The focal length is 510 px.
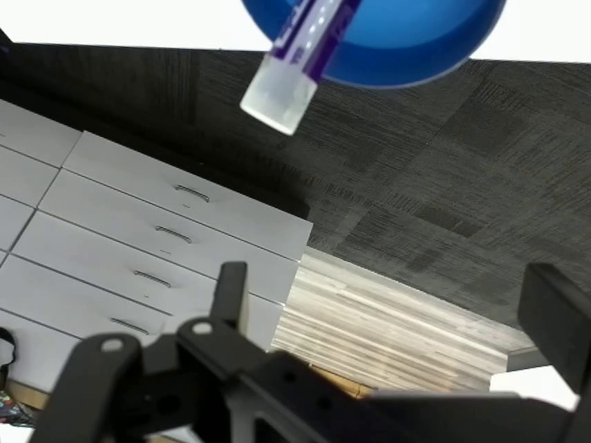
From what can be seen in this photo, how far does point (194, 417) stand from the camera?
11.5cm

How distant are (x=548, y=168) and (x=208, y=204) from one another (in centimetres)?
101.4

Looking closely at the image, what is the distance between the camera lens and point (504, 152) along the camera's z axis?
4.162 ft

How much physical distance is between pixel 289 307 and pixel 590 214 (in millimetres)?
1887

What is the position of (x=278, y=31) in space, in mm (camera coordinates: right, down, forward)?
(-6, -62, 166)

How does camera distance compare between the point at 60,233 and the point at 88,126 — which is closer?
the point at 60,233

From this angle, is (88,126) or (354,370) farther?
(354,370)

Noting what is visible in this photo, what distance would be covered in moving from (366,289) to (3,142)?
1577 mm

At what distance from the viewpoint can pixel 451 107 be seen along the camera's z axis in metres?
1.192

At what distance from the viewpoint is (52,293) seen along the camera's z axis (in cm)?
147.7

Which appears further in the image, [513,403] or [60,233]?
[60,233]

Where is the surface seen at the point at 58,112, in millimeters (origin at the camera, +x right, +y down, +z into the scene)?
(-807, -372, 1723)

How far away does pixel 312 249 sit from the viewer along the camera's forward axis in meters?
2.174

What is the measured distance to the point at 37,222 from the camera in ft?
5.064

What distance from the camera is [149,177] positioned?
1679mm

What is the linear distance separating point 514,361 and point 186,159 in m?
1.968

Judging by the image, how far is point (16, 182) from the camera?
5.183 feet

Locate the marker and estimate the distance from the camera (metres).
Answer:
[310, 49], 0.150 metres
